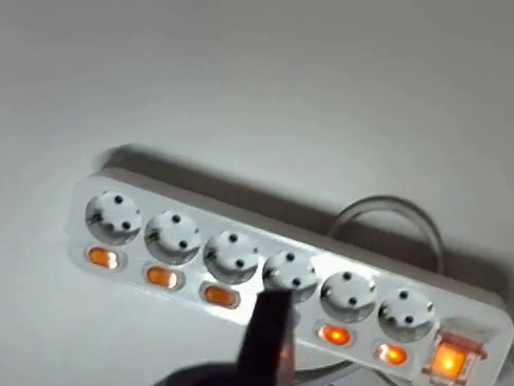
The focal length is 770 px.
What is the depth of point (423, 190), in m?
0.556
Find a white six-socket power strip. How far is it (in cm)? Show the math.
Location: (390, 318)
Edge pixels: (68, 216), (503, 362)
Apparent size = √((503 − 68)² + (362 − 216)²) = 459 px
True size ≈ 31.3 cm
Depth = focal length × true size / apparent size = 770 × 31.3 / 459 = 52.5 cm
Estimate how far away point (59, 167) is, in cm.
55.3
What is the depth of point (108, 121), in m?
0.544
